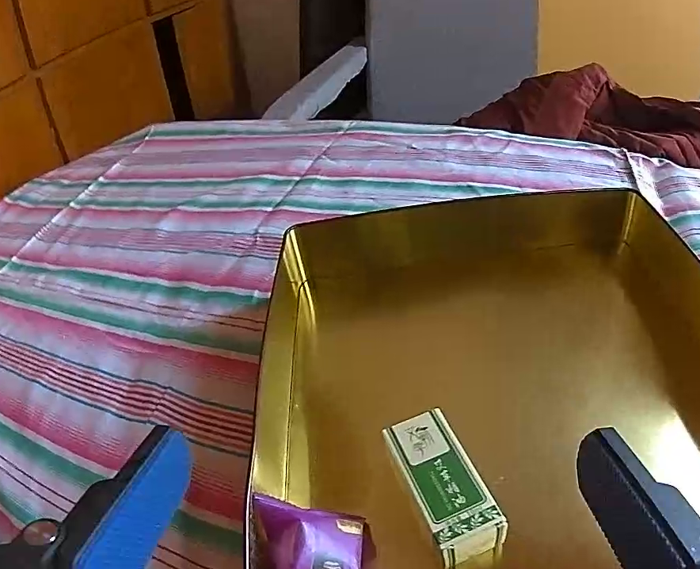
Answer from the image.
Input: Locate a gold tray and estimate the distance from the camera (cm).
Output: [299, 368], 31.3 cm
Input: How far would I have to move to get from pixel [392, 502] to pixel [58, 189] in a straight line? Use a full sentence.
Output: The distance separating pixel [392, 502] and pixel [58, 189] is roughly 66.3 cm.
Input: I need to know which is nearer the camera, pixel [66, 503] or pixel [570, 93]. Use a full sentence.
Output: Checking pixel [66, 503] against pixel [570, 93], the one with less depth is pixel [66, 503].
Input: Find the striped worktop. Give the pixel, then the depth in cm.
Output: [109, 273], 43.7 cm
